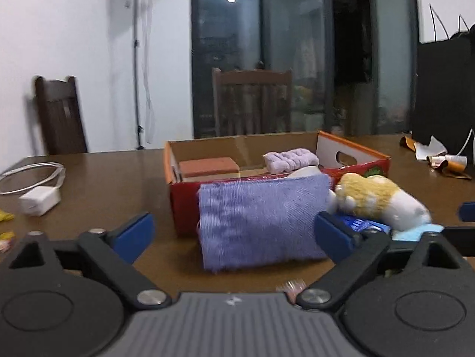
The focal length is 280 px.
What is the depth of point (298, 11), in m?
2.126
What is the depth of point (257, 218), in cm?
26.3
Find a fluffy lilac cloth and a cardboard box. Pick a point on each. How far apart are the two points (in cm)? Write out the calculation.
Fluffy lilac cloth: pixel (253, 223), depth ~ 26.2 cm
Cardboard box: pixel (339, 155), depth ~ 52.1 cm
Difference in the image plane ~ 19.4 cm
Depth difference = 52.1 - 26.2 = 25.9 cm
Distance = sqrt(difference in the image plane**2 + depth difference**2) = sqrt(19.4**2 + 25.9**2) = 32.4 cm
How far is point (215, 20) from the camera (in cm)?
202.7
